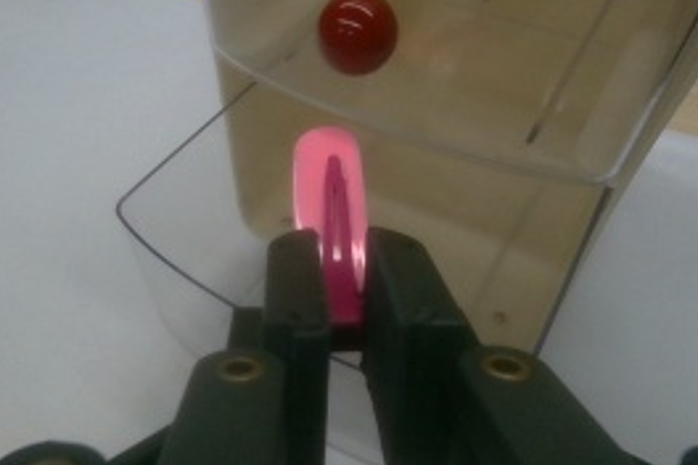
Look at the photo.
Side to side, the width of the little red knob is about 0.016 metres.
Along the camera's viewing axis, the little red knob is 0.117 metres out.
